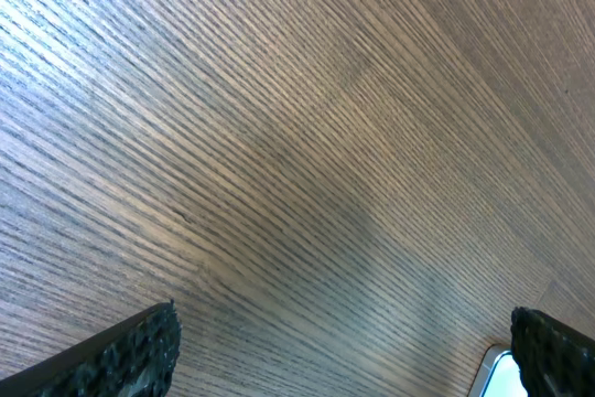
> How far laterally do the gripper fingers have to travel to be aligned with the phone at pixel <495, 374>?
Roughly 3.0 in right.
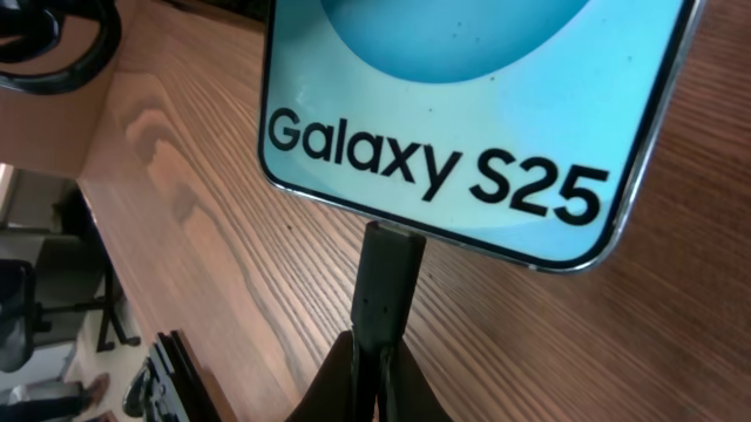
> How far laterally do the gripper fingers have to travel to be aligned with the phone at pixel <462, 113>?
Roughly 0.6 in right.
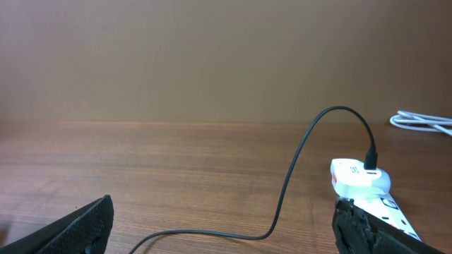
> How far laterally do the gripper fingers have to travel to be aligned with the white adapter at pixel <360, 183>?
Roughly 7.2 in right.
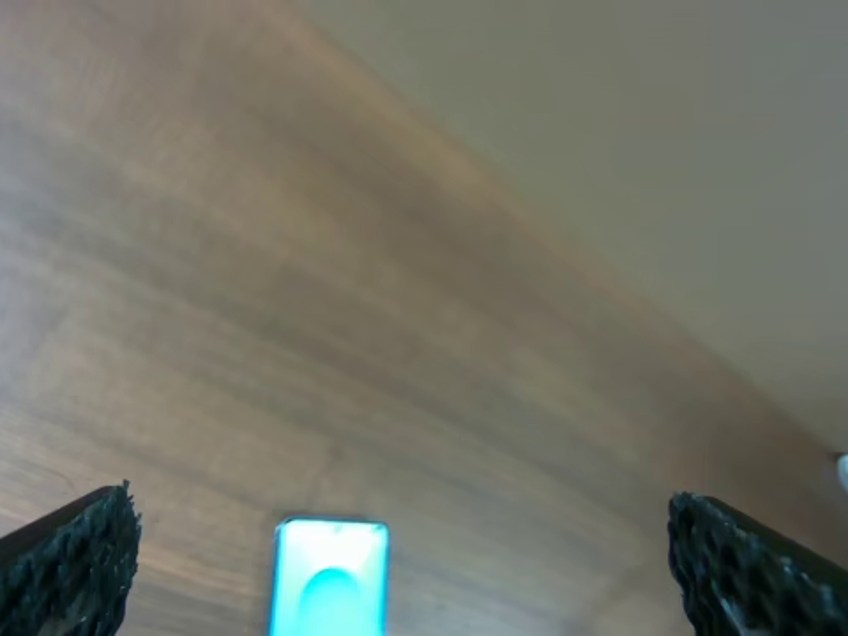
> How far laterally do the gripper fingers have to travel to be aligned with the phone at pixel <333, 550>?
Roughly 1.8 in left.
